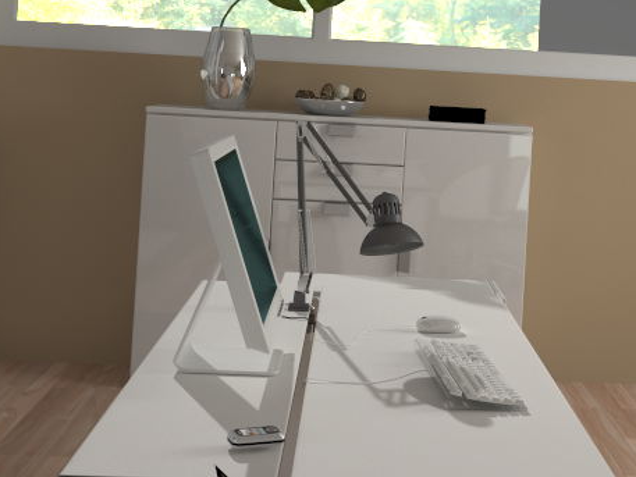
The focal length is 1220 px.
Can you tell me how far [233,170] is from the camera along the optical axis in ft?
8.19

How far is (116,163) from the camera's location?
5.27 meters

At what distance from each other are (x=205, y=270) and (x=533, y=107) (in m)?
1.53

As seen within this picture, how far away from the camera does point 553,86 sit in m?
5.16

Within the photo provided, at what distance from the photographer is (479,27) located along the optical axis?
525cm

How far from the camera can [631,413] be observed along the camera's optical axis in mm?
4862

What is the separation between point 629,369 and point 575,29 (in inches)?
58.6

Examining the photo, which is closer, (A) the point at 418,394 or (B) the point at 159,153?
(A) the point at 418,394

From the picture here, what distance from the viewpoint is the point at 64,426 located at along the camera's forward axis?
4488 millimetres

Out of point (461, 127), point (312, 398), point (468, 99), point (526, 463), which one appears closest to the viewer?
point (526, 463)

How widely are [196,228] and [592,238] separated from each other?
5.51 ft

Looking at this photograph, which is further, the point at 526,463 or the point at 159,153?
the point at 159,153

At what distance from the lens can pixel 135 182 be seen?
528 cm

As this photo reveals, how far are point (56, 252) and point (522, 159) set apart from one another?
1987 mm

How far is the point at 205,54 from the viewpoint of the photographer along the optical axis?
4.92 meters

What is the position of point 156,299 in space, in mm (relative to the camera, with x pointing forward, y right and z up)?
(4952, -620, -227)

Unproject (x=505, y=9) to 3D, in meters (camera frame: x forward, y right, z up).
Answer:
(5.24, 0.82, 0.99)

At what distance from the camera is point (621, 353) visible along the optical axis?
5.31 metres

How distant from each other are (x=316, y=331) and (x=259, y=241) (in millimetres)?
312

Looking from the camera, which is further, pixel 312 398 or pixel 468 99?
pixel 468 99

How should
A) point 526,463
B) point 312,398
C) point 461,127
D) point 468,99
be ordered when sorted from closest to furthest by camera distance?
point 526,463 < point 312,398 < point 461,127 < point 468,99

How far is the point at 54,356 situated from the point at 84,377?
29 centimetres

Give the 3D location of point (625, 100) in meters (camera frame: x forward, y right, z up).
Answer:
(5.16, 1.32, 0.58)
